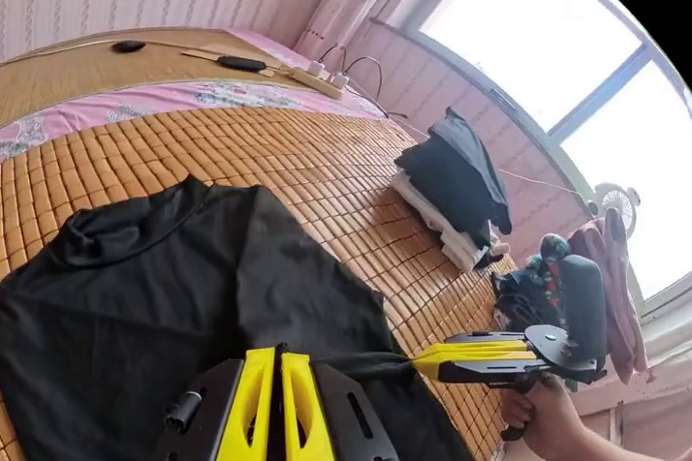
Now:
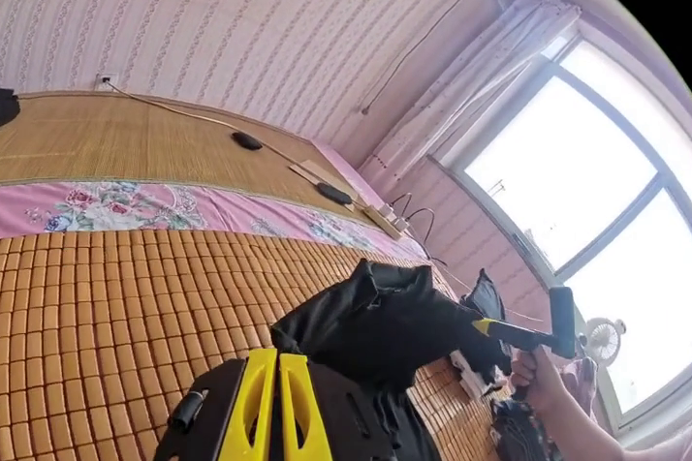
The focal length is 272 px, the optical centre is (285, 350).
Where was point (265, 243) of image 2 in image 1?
[120, 127]
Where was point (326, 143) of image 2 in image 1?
[245, 29]
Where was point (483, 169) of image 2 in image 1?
[441, 28]
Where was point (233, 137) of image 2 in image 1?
[112, 48]
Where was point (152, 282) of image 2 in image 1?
out of view
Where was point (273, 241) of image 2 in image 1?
[133, 122]
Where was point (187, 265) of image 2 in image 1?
[13, 189]
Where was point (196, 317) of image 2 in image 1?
[8, 240]
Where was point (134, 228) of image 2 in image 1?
out of view
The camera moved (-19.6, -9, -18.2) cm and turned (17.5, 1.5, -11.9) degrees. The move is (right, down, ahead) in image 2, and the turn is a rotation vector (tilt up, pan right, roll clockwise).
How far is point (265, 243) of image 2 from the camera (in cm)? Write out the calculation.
Same point in image 1: (120, 127)
Lens distortion: too large to triangulate
Estimated depth ~ 65.6 cm
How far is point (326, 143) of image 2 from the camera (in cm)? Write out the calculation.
Same point in image 1: (245, 29)
Lens distortion: too large to triangulate
Estimated depth ~ 170.0 cm
